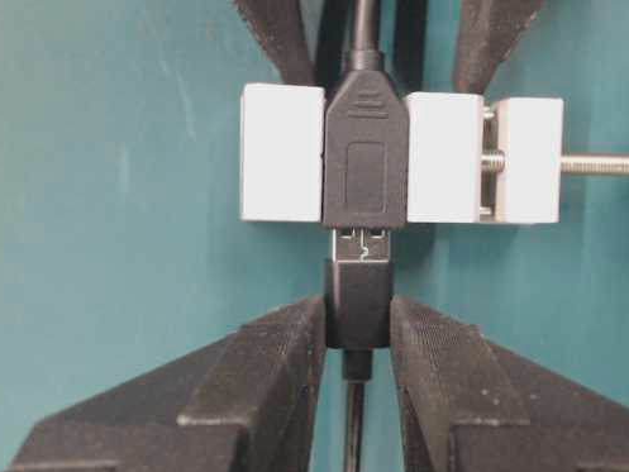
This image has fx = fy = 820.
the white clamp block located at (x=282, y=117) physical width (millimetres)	16
